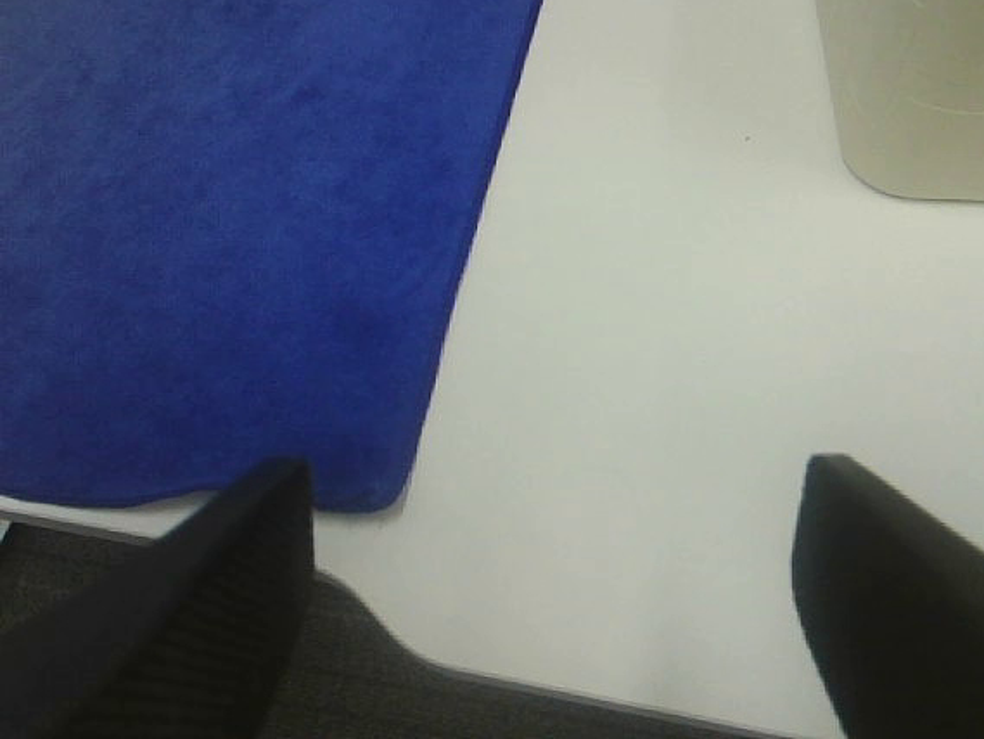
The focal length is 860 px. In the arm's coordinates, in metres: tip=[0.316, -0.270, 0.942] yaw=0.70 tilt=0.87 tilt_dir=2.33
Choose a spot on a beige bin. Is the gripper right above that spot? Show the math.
Beige bin: at (962, 16)
Where the gripper would land: (575, 673)
Offset right in the picture ~ 0.148 m
Offset up in the picture ~ 0.214 m
Picture right, in the arm's axes = (cos(yaw), sin(yaw)) = (cos(0.70), sin(0.70)) = (0.765, 0.644)
Picture up, in the arm's axes = (-sin(yaw), cos(yaw)) = (-0.644, 0.765)
Move = offset right * picture right + offset up * picture up = 0.148 * (0.765, 0.644) + 0.214 * (-0.644, 0.765) = (-0.025, 0.259) m
Goal = tip + move = (0.316, -0.270) + (-0.025, 0.259) = (0.291, -0.011) m
Length of the move = sqrt((-0.025)**2 + 0.259**2) = 0.260 m
Lined up (within 0.02 m)? 0.260 >= 0.02, so no
